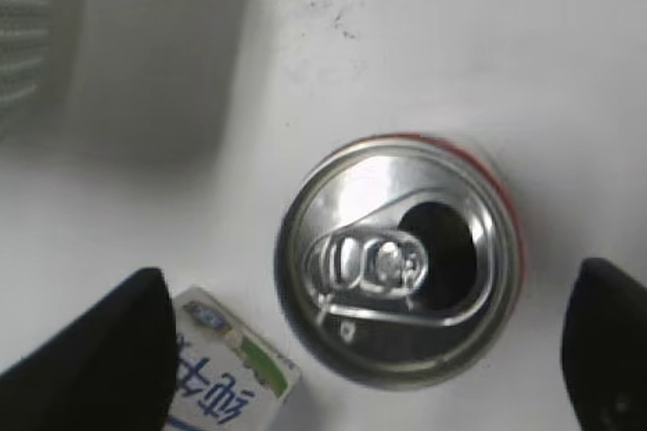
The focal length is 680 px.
The can @ (398, 258) lies ahead of the gripper tips, along the gripper axis, by 22 mm.
The lateral offset of the can @ (398, 258) from the gripper fingertips is 6 mm right.
